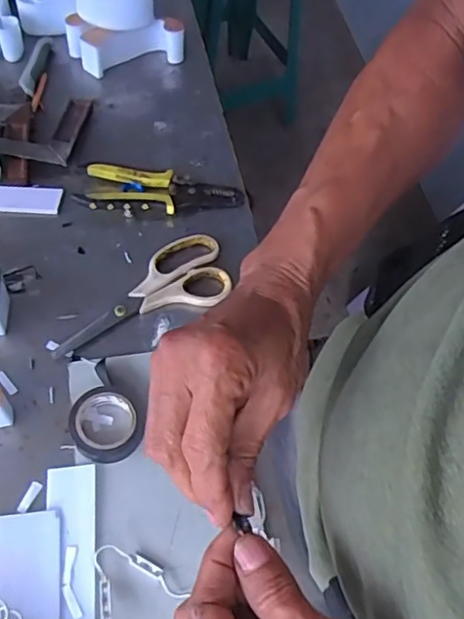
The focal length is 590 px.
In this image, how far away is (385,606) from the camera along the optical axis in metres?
0.28

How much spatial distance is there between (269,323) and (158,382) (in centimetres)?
6.4

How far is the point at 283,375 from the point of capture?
0.994 feet

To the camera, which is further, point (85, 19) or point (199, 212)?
point (85, 19)

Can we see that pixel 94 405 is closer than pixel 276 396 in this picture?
No

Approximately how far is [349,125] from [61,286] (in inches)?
12.17

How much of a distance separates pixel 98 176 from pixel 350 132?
1.075 feet

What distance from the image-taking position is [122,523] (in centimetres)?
44.3

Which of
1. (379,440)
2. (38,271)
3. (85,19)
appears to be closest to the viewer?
(379,440)

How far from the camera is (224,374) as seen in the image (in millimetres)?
274

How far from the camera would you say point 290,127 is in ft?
5.48

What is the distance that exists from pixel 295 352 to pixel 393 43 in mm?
213

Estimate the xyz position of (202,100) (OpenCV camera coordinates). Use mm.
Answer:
(-37, -253, 717)

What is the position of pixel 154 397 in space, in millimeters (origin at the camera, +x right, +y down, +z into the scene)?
(-40, 46, 302)

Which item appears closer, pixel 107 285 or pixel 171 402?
pixel 171 402

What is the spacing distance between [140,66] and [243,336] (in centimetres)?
56.8

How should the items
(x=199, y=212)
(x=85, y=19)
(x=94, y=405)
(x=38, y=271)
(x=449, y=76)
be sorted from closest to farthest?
(x=449, y=76) → (x=94, y=405) → (x=38, y=271) → (x=199, y=212) → (x=85, y=19)

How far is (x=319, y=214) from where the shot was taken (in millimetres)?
344

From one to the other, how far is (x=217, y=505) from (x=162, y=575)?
0.581ft

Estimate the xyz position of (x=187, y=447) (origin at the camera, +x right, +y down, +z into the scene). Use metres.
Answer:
(-0.021, 0.066, 0.277)

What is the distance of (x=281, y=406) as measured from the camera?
303mm

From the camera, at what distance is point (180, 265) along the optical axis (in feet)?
1.86

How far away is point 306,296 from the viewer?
1.075ft
